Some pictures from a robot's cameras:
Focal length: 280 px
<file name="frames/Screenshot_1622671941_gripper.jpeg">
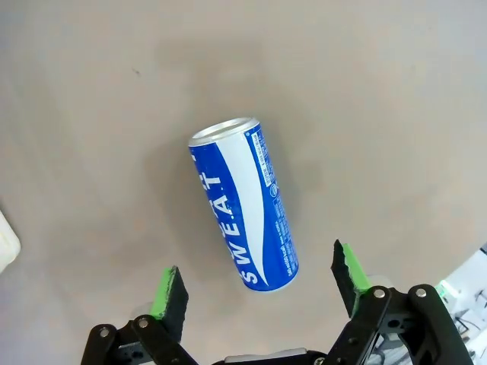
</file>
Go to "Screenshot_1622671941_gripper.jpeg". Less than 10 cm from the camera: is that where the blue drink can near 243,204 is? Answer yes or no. No
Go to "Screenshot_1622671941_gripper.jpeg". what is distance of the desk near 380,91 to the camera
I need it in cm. 22.5
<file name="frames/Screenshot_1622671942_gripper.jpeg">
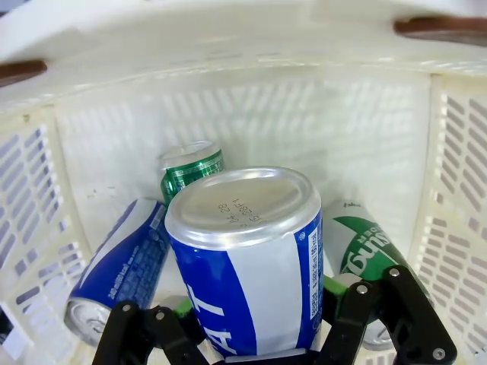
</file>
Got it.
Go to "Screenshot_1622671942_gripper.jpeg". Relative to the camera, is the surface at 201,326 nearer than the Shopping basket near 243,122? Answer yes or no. Yes
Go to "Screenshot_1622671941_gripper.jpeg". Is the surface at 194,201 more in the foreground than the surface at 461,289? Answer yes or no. Yes
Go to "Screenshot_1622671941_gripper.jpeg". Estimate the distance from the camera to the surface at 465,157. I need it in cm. 27.4
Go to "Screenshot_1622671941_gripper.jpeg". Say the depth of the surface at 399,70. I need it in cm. 22.2
